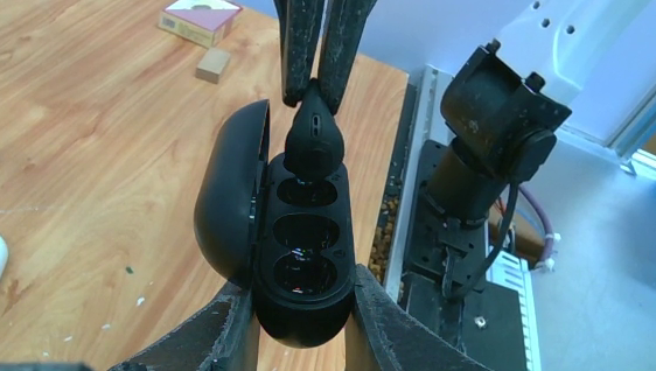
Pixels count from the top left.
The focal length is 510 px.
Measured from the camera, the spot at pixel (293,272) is 12 centimeters away.
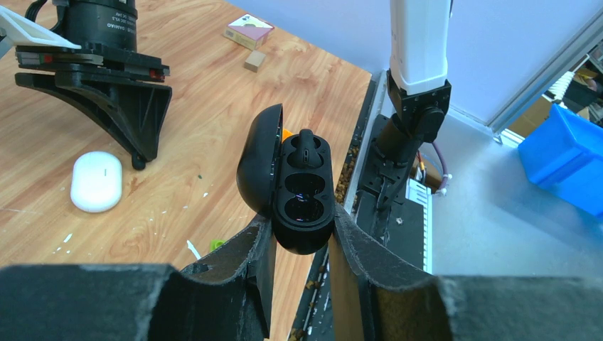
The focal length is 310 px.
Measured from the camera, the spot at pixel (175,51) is 49 centimeters away.
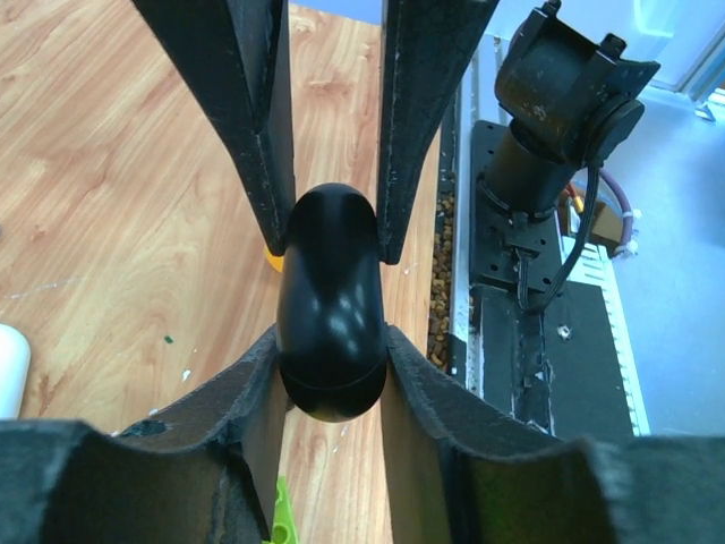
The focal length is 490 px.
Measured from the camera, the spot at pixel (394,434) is 12 centimeters away.
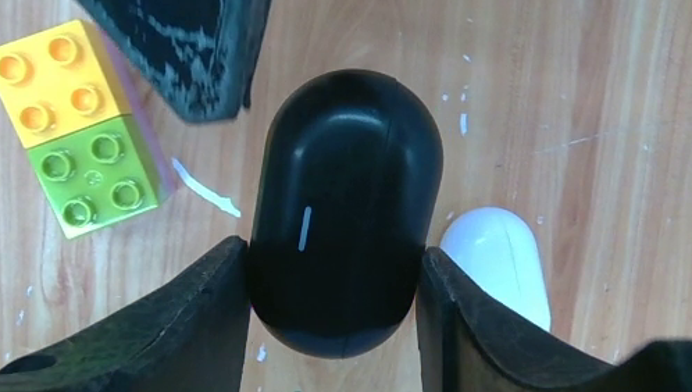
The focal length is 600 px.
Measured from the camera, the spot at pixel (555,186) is 25 centimeters away.
